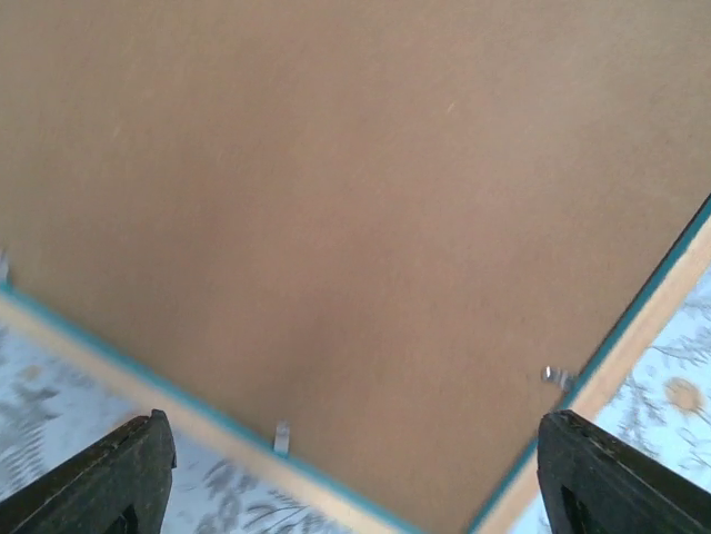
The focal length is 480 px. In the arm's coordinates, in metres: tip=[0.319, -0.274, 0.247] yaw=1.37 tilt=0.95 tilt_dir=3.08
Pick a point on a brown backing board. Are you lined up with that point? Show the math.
Brown backing board: pixel (349, 199)
Where the gripper would land, going straight down: (421, 495)
Offset right in the image ≈ -0.019 m
Offset up in the image ≈ 0.129 m
Image right, in the arm's axes = (cos(yaw), sin(yaw)) = (cos(1.37), sin(1.37)) = (0.199, 0.980)
Image up, in the arm's axes = (-sin(yaw), cos(yaw)) = (-0.980, 0.199)
Move = offset right · image right + offset up · image up = -0.019 · (0.199, 0.980) + 0.129 · (-0.980, 0.199) = (-0.130, 0.007) m
Goal = tip + move = (0.319, -0.274) + (-0.130, 0.007) = (0.189, -0.267) m
Distance to move = √((-0.130)² + 0.007²) = 0.130 m
Lined up (within 0.02 m)? 0.130 ≥ 0.02, so no
